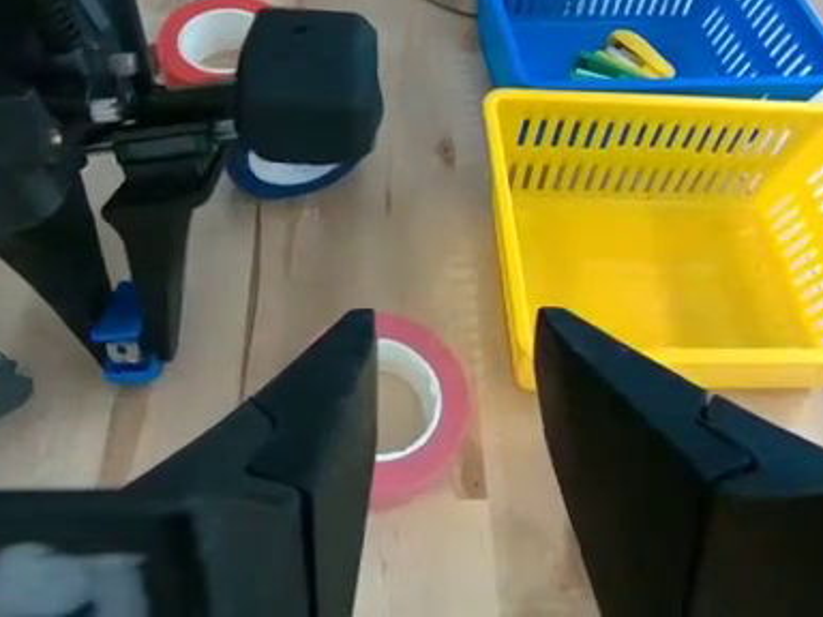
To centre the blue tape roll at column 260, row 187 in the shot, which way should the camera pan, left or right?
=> Left
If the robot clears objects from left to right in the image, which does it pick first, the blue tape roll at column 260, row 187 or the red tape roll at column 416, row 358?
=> The blue tape roll
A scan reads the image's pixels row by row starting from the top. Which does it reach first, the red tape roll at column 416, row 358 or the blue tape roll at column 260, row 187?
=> The blue tape roll
